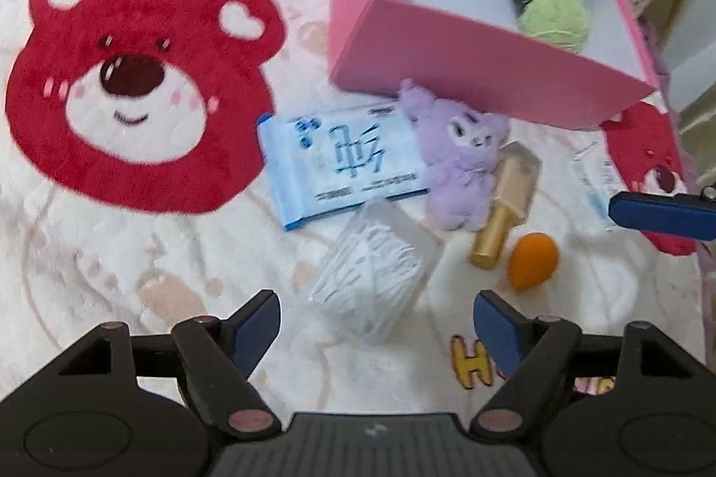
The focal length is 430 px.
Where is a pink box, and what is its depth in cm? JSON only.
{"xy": [417, 9], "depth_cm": 23.4}
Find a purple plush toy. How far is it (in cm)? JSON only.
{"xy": [461, 139], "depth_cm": 30.9}
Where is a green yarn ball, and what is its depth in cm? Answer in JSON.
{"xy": [556, 19], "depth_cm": 37.1}
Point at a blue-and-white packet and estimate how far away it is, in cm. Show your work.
Pixel: (329, 162)
Edge pixels: (329, 112), (355, 205)
Span in the image = sqrt((355 - 329)^2 + (205 - 112)^2) = 97 px
True span ≈ 7.1 cm
Distance = focal length * true span / span in the image = 430 * 7.1 / 97 = 31.5 cm
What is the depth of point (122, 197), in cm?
24.5
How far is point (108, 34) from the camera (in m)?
0.27
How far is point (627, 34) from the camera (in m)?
0.35
